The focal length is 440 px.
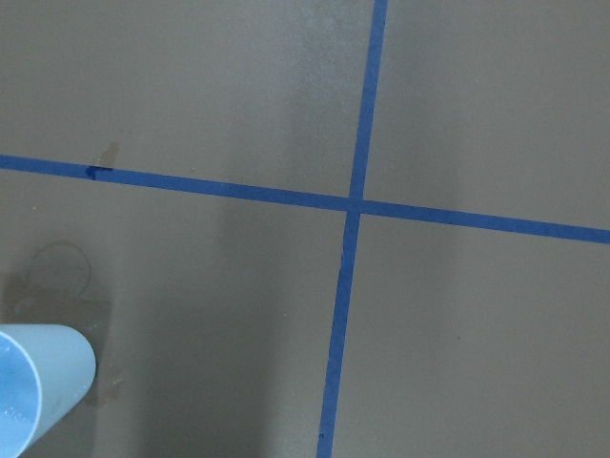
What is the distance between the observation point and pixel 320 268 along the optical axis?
0.998ft

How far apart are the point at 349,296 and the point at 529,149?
0.16 m

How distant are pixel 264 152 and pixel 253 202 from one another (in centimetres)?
3.6

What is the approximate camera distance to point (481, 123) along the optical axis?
0.30 meters

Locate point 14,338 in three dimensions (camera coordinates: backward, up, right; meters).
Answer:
(-0.234, -0.059, -0.155)

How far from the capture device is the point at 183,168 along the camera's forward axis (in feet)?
0.99

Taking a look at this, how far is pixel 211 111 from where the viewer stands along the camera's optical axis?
0.991 ft

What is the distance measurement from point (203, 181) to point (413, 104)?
15.4cm

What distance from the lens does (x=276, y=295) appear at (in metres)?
0.30

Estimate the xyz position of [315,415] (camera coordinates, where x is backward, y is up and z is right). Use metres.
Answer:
(-0.305, -0.131, 0.007)

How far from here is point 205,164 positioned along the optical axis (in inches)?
11.91

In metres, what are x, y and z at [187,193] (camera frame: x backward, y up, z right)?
(-0.302, 0.023, -0.081)

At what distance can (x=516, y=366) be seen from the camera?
307 mm

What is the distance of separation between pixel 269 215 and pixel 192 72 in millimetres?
111

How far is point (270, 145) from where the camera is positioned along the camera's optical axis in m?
0.30

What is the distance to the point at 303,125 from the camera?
0.995 feet

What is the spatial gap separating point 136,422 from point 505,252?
0.28 metres

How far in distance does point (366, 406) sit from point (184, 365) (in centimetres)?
12.9
